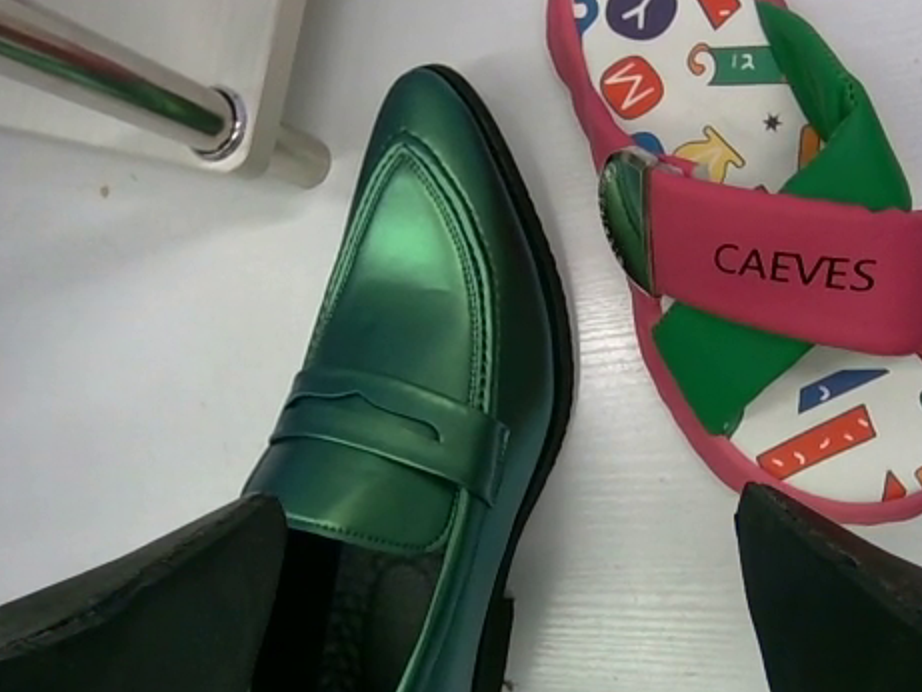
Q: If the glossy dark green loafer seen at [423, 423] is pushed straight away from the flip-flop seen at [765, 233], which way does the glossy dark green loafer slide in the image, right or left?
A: Left
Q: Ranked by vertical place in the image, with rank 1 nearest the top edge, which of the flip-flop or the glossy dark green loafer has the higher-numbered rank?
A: The glossy dark green loafer
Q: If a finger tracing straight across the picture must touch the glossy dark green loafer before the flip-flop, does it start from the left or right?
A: Left
